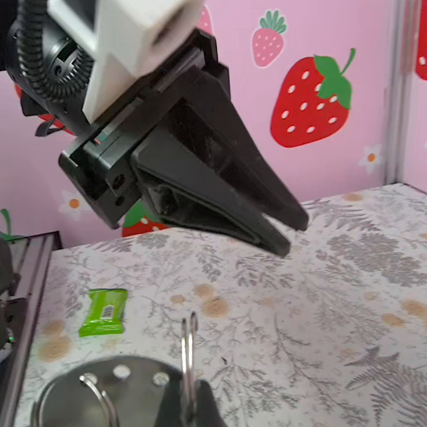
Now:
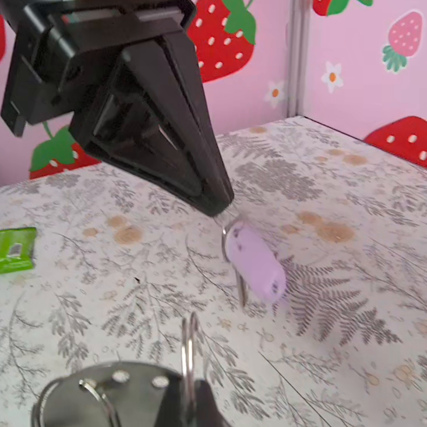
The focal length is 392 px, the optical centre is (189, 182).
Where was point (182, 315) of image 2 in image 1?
[272, 409]
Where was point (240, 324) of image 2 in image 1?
out of view
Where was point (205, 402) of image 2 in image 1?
on the gripper
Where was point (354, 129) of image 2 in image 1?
out of view
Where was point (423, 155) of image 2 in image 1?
out of view
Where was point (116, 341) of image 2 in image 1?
out of view
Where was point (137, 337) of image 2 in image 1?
out of view
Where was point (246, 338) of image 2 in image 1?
out of view
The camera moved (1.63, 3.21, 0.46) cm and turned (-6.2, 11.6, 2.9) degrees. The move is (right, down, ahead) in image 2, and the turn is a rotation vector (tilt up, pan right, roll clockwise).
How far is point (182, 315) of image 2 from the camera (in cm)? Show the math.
In image 1: (272, 409)
Lens distortion: small, but non-square pixels can throw off triangulation
Estimated depth: about 39.1 cm
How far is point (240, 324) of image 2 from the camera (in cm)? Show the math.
In image 1: out of view, so can't triangulate
Estimated depth: about 37.7 cm
